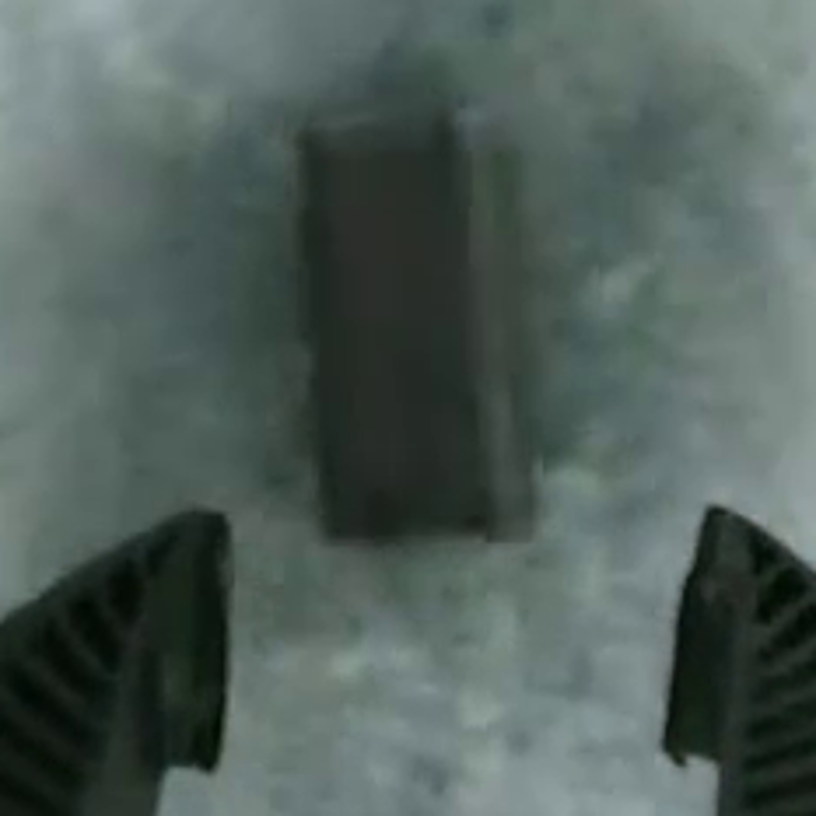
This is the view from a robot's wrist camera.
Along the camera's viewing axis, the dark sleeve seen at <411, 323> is 12.7 centimetres out.
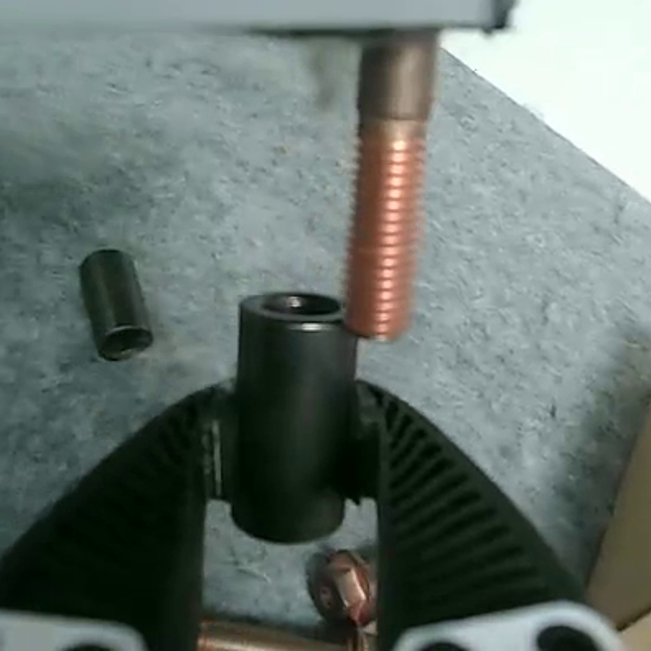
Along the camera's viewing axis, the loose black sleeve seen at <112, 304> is 23.3 centimetres out.
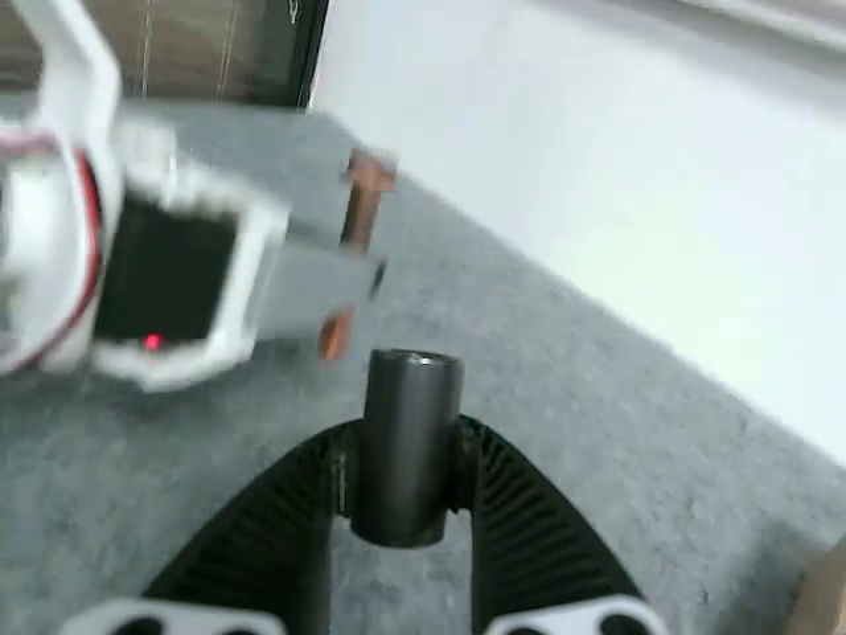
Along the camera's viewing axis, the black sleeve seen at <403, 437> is 11.6 centimetres out.
